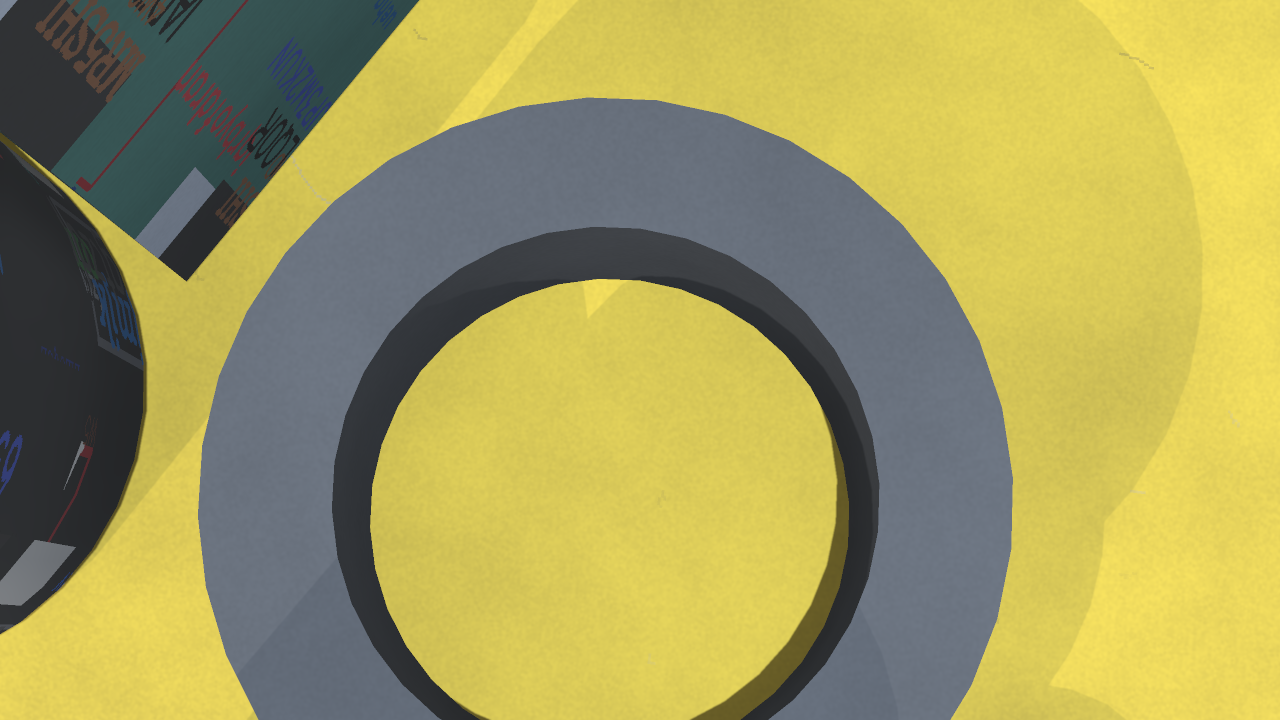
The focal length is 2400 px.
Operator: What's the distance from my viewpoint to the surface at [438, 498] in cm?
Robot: 38.1 cm.
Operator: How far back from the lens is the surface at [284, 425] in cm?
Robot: 33.4 cm.
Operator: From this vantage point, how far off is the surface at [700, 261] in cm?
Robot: 35.2 cm.
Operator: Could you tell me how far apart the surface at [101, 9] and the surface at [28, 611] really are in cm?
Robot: 12.9 cm.
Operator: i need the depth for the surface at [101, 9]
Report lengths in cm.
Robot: 27.4 cm.
